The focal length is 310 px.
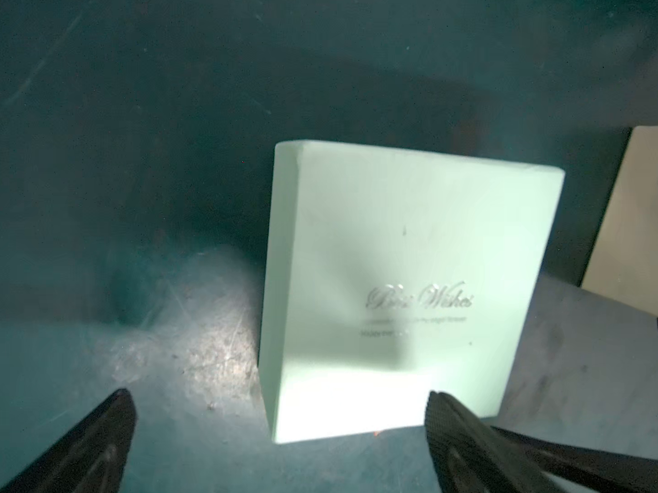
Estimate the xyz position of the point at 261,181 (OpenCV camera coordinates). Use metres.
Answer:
(-0.026, -0.023, 0.110)

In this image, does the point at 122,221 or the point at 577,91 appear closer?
the point at 122,221

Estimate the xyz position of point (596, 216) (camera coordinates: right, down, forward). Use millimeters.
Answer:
(134, -15, 178)

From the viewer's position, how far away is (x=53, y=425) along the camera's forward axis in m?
0.10

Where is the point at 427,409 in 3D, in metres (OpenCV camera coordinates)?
(0.030, 0.049, 0.105)

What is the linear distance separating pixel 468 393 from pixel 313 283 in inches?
3.03

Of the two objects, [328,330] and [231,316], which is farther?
[231,316]

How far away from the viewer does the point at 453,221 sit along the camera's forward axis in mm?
102

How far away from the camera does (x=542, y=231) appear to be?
0.382 ft

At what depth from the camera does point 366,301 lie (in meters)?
0.10

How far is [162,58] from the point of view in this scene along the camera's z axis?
0.292ft

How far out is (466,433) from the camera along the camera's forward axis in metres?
0.08

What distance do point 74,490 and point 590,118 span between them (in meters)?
0.23

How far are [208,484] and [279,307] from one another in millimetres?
104

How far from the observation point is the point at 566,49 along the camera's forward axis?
0.14 m

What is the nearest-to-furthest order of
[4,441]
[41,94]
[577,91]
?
[41,94], [4,441], [577,91]

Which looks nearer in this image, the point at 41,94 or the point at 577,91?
the point at 41,94

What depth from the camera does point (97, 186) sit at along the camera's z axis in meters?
0.09

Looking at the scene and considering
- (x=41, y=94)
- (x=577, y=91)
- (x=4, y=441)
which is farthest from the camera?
(x=577, y=91)

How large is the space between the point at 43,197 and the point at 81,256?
21 millimetres

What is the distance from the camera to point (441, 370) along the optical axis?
113 millimetres

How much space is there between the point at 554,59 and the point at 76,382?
22.9cm

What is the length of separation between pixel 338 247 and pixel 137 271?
0.07 meters
